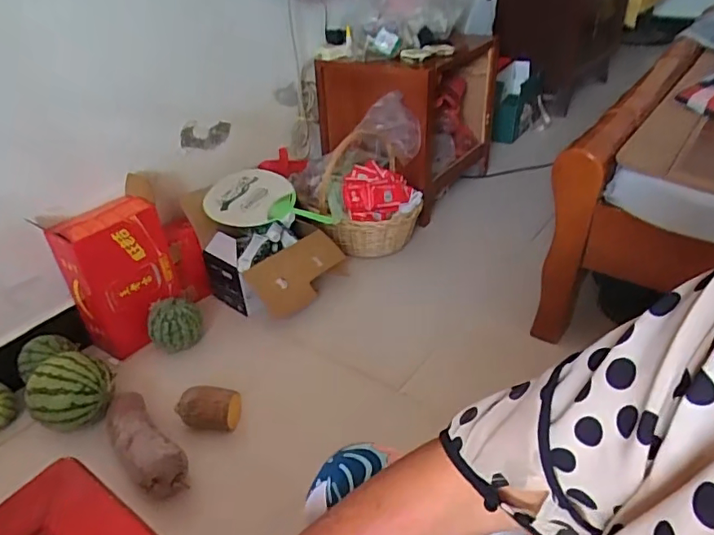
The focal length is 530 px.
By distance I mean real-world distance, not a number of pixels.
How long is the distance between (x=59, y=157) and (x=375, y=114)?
88.8 cm

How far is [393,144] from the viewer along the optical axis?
1706mm

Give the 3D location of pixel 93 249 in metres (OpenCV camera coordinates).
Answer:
(-0.585, -0.041, 1.184)

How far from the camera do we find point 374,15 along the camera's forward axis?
1.955 m

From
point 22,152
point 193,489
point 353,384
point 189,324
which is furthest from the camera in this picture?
point 22,152

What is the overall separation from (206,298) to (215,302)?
3.1cm

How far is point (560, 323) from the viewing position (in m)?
1.284

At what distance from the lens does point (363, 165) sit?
172.2 cm

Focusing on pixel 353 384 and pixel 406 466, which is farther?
pixel 353 384

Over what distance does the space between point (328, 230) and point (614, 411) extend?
4.244 ft

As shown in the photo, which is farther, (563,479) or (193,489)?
(193,489)

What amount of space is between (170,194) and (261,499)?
2.600 ft

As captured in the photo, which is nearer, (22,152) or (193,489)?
(193,489)

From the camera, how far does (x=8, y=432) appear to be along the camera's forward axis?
1.136m

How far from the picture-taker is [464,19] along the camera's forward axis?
7.662 ft

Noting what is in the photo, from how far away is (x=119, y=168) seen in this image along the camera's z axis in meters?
1.451

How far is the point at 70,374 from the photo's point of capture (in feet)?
3.582

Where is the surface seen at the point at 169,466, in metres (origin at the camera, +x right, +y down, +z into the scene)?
(-0.338, 0.358, 0.963)

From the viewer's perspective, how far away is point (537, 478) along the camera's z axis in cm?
31.0

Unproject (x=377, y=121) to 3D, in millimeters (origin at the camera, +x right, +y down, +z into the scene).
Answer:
(64, -448, 1634)

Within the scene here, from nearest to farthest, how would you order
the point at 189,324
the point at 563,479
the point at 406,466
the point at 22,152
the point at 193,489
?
1. the point at 563,479
2. the point at 406,466
3. the point at 193,489
4. the point at 189,324
5. the point at 22,152

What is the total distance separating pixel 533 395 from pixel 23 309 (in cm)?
127.0

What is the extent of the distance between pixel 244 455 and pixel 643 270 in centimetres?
93.5
